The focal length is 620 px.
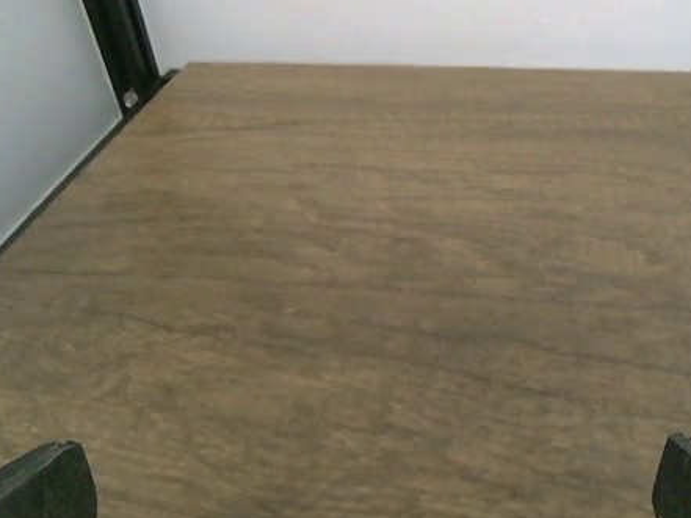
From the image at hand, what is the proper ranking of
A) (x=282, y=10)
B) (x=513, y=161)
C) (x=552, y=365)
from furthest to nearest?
(x=282, y=10) → (x=513, y=161) → (x=552, y=365)

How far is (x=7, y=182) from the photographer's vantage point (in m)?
0.401

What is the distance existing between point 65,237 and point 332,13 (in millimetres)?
259

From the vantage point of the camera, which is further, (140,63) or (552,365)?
(140,63)

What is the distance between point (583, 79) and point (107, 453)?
1.166ft

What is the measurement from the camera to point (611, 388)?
0.213 m

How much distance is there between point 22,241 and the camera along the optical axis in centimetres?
31.3

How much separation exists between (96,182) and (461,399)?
0.805 ft

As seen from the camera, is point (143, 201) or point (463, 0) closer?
point (143, 201)

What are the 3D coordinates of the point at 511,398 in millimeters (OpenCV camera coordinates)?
(59, 49, 214)

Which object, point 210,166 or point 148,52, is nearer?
point 210,166

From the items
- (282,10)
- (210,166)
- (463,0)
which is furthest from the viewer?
(282,10)

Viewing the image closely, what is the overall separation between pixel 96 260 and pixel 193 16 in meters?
0.265

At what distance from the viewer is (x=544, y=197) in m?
0.302

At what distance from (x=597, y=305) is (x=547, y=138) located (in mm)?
136

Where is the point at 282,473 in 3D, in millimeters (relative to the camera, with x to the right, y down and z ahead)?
(-20, 70, 200)

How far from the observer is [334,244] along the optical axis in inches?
11.37

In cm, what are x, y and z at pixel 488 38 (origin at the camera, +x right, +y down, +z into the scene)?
(10.4, -16.1, 44.2)

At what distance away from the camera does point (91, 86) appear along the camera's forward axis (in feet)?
1.573

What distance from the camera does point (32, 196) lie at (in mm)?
424

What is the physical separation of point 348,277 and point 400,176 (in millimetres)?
83

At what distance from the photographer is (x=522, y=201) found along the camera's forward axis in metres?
0.302

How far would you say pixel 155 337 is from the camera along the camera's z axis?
254mm
